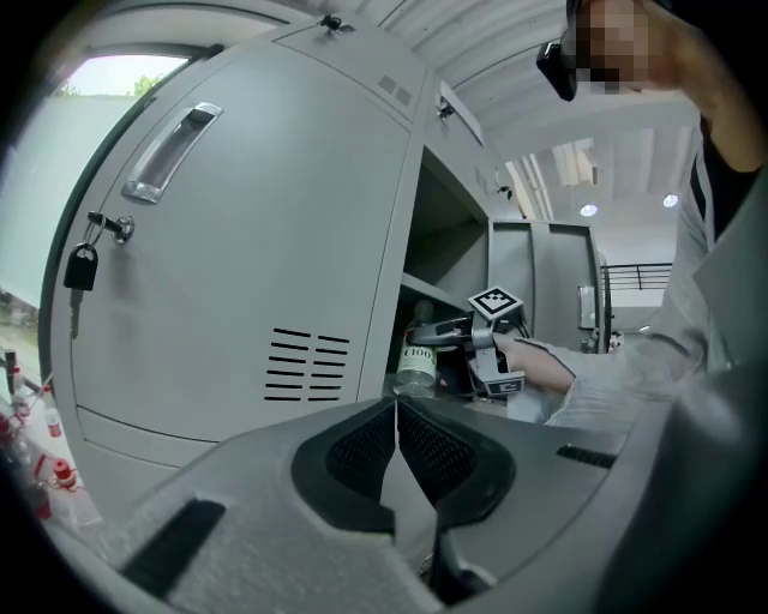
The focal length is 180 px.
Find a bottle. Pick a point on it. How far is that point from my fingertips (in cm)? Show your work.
Where the fingertips would meet: at (401, 390), depth ~ 11.0 cm
Bottle: at (414, 380), depth ~ 25.9 cm
Forward = object depth - fingertip depth = 25.9 - 11.0 = 14.9 cm
Right of the fingertips ~ 3.1 cm
Down from the fingertips ~ 5.7 cm
Straight-line distance = sqrt(forward**2 + right**2 + down**2) = sqrt(14.9**2 + 3.1**2 + 5.7**2) = 16.3 cm
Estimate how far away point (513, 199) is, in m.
0.570
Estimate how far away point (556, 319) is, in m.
0.289
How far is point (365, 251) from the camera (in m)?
0.174
